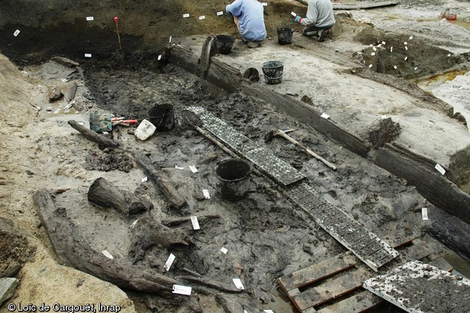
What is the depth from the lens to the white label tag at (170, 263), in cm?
357.7
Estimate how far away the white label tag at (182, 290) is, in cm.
321.3
